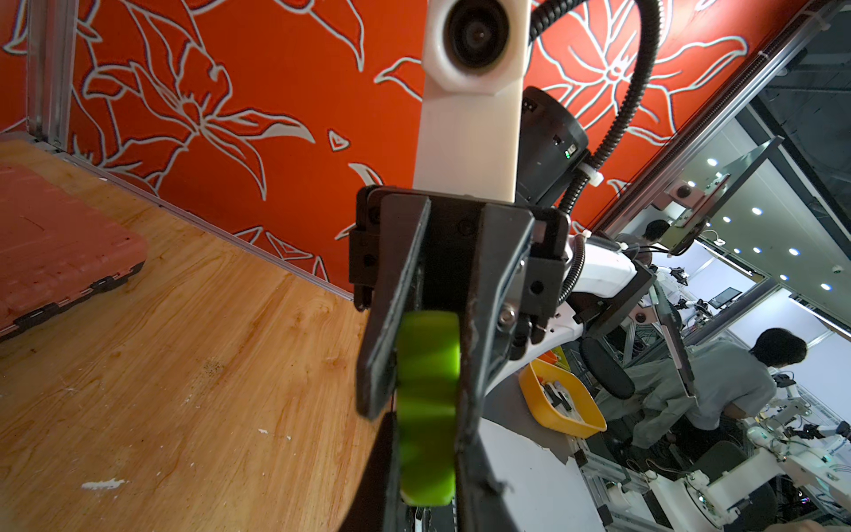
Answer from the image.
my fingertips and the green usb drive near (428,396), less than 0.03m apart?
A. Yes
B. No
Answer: A.
